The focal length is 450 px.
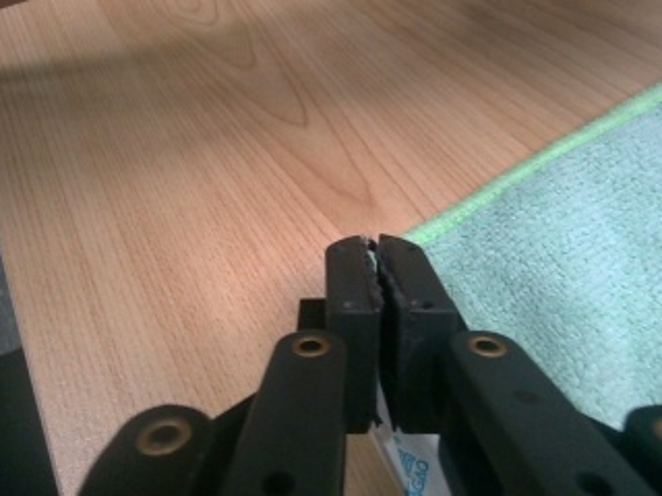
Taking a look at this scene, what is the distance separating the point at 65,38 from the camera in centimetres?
19.0

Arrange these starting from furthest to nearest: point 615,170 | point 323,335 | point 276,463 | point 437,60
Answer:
point 437,60 → point 615,170 → point 323,335 → point 276,463

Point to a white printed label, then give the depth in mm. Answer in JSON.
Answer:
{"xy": [408, 466], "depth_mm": 77}

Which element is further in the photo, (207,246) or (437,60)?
(437,60)

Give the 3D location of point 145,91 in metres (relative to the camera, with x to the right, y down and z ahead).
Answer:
(-0.069, -0.058, 0.167)

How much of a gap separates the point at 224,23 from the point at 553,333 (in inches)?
6.77

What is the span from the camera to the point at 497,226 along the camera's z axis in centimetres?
12.6

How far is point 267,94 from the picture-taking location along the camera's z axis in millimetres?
163

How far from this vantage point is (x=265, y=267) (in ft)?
0.40

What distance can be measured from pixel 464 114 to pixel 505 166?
2.5 cm

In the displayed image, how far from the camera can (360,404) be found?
7.6 cm

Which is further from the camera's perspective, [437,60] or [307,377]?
[437,60]

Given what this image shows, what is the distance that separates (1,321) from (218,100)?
3.043 feet

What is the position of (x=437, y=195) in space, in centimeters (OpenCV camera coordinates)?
(3.2, -1.6, 13.3)

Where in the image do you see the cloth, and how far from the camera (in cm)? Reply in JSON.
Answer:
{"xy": [619, 259], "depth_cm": 11.8}

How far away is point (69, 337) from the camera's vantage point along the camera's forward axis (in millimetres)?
115

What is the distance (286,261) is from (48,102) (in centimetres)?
11.9

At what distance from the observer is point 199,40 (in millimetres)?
184

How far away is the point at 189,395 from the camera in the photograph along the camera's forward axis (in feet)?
0.34
